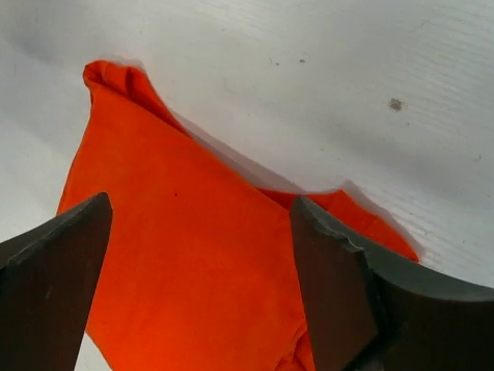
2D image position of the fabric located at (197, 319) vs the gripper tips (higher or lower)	lower
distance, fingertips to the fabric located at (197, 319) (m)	0.139
